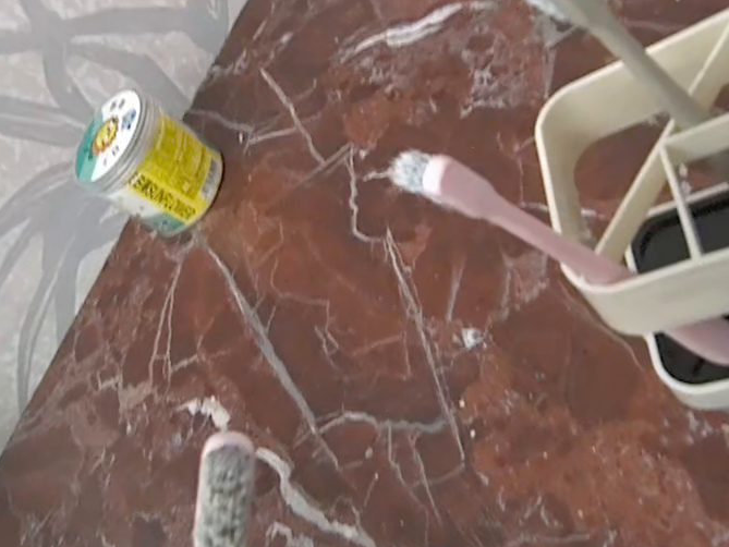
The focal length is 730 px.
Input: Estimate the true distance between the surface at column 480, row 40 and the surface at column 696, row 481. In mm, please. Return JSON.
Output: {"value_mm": 274}
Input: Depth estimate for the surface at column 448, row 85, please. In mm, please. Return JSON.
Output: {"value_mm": 474}
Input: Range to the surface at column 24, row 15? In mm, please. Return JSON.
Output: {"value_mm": 592}
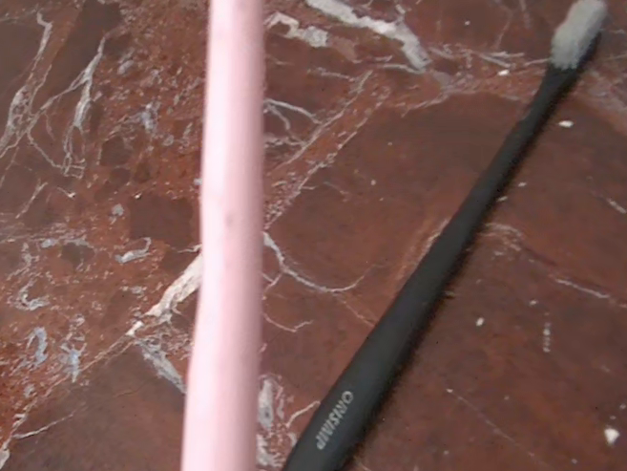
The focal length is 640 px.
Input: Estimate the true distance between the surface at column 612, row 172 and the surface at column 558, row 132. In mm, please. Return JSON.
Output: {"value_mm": 22}
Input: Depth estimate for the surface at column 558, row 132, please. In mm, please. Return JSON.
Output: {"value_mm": 233}
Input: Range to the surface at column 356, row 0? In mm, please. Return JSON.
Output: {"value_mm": 294}
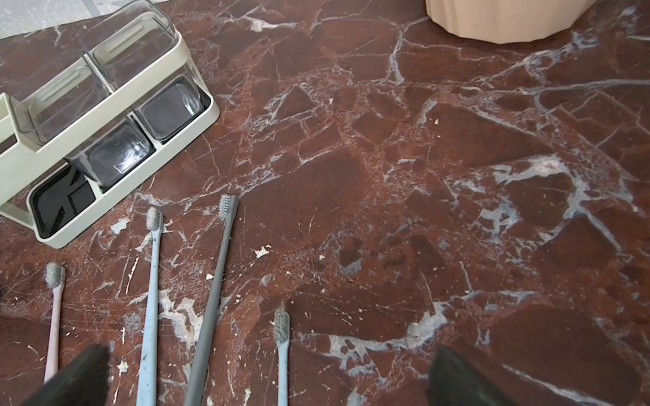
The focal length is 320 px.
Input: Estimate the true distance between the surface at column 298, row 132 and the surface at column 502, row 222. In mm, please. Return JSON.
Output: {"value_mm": 187}
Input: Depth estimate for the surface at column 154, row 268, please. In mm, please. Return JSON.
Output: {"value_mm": 276}
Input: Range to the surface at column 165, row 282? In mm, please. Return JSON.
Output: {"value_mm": 276}
